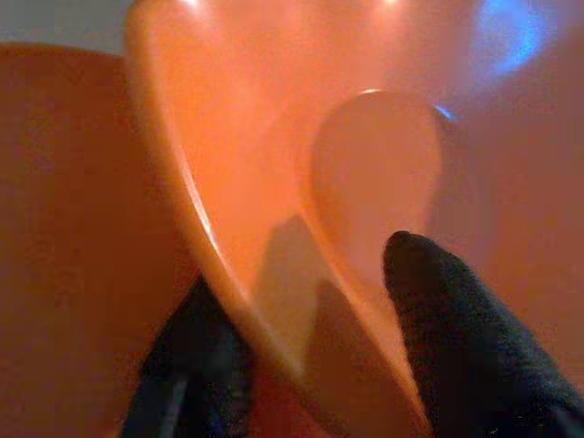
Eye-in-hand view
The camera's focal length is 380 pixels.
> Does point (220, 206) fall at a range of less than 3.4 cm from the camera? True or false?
False
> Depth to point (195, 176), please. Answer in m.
About 0.061 m
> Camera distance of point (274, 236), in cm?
About 8.0 cm
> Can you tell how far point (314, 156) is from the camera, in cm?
About 12.4 cm
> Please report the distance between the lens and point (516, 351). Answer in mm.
About 56 mm
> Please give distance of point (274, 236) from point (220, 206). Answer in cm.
About 1.9 cm
